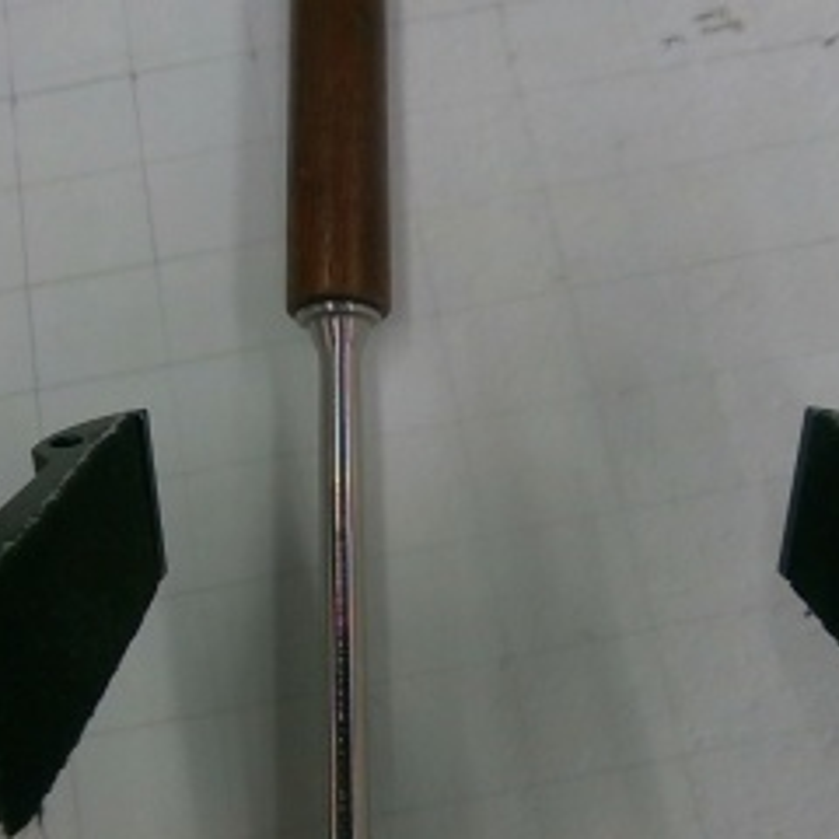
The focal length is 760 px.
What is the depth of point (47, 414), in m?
0.133
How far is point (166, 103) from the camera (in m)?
0.144
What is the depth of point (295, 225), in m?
0.124
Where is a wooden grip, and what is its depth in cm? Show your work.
Pixel: (337, 71)
Edges: (291, 157), (386, 157)
Size in pixels = 386 - 291 = 95 px
Physical size ≈ 1.6 cm
Distance = focal length * physical size / size in pixels = 760 * 1.6 / 95 = 12.8 cm
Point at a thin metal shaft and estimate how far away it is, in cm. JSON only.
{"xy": [337, 323], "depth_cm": 12.2}
